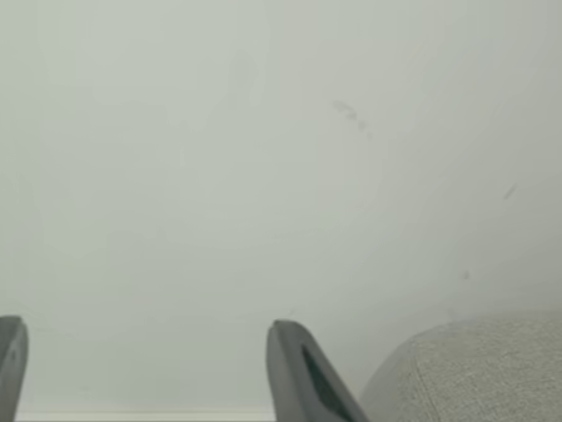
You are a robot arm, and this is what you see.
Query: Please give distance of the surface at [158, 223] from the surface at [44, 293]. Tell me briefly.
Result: roughly 6 inches
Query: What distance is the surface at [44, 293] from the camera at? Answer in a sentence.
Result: It's roughly 26 inches from the lens.
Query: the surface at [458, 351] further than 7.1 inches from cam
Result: yes
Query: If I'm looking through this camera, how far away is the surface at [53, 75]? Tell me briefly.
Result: 23 inches.
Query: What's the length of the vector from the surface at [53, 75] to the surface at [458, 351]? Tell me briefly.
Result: Straight line: 17 inches.
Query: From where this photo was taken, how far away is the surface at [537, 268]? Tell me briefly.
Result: Roughly 28 inches.
